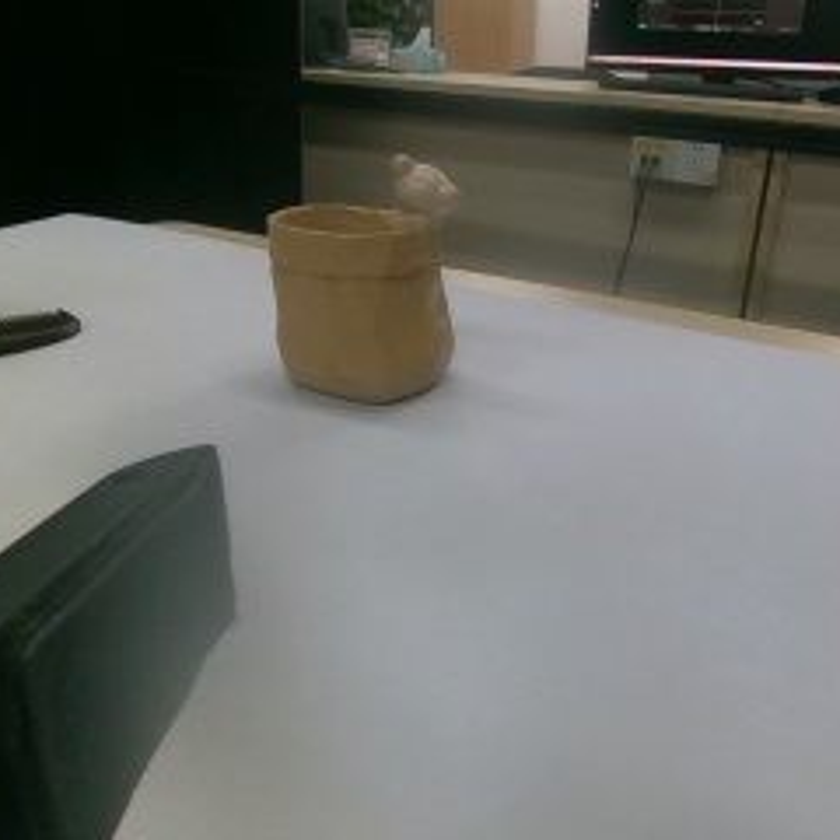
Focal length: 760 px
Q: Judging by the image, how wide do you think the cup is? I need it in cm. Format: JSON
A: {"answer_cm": 7.5}
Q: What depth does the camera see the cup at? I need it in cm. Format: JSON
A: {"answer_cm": 33.8}
